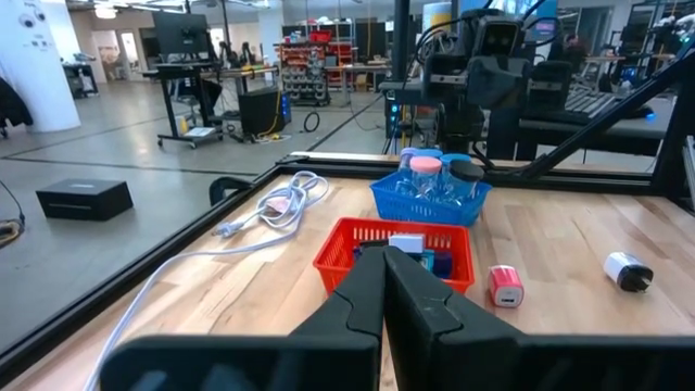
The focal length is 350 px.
> Which is closest to the camera between pixel (216, 25) and pixel (85, 254)?
Pixel (85, 254) is nearer the lens.
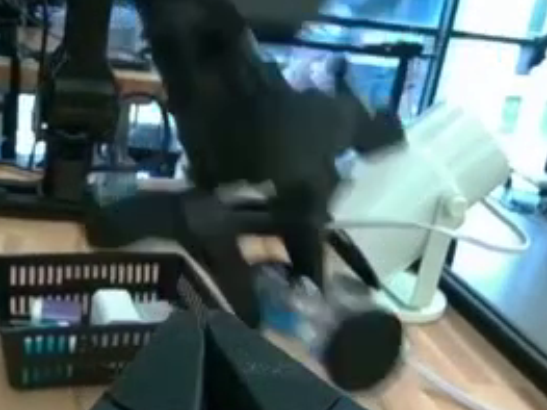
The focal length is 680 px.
> Which is closest to the camera between pixel (196, 109) and pixel (55, 238)?
Pixel (196, 109) is nearer the lens.
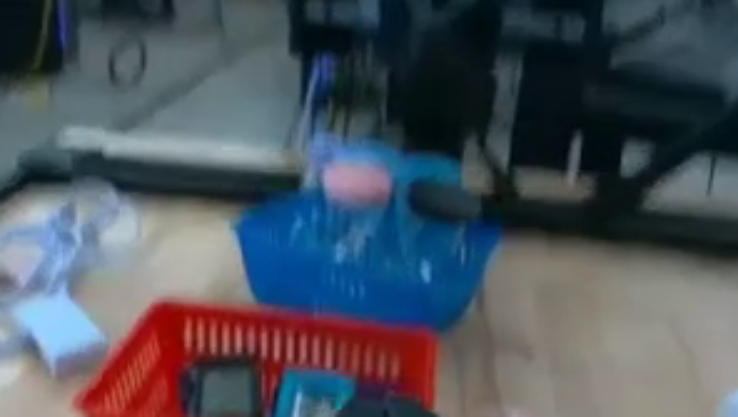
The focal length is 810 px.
> Which is closest to the camera between pixel (238, 380) and pixel (557, 143)?
Pixel (238, 380) is nearer the lens.
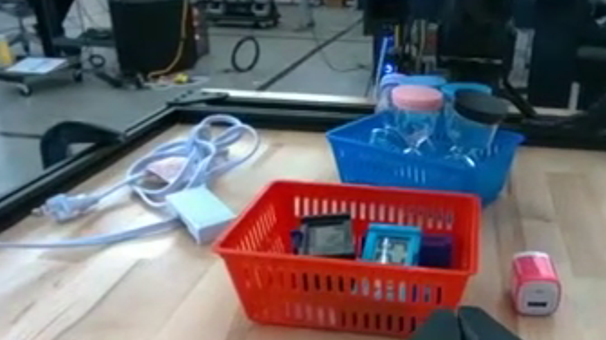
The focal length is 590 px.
> Which is closest to the camera between pixel (599, 44) and pixel (71, 286)?
Pixel (71, 286) is nearer the lens.
